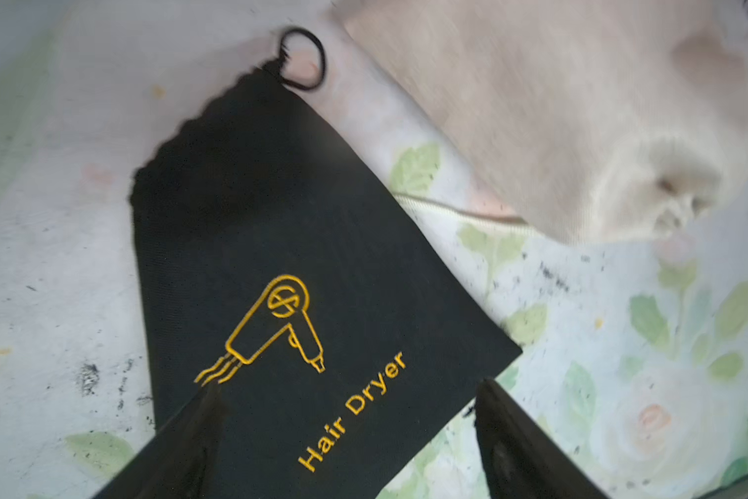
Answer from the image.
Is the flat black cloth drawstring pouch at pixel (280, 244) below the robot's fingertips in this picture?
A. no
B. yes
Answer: A. no
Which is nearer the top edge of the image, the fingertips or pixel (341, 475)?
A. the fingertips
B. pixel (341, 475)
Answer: A. the fingertips
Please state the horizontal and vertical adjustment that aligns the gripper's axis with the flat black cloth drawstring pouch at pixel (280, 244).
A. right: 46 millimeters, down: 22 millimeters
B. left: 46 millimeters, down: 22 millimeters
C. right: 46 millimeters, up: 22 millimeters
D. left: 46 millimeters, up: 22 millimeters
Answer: B. left: 46 millimeters, down: 22 millimeters
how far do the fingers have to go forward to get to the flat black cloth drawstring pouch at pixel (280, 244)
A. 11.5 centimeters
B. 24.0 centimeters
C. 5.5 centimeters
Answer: A. 11.5 centimeters
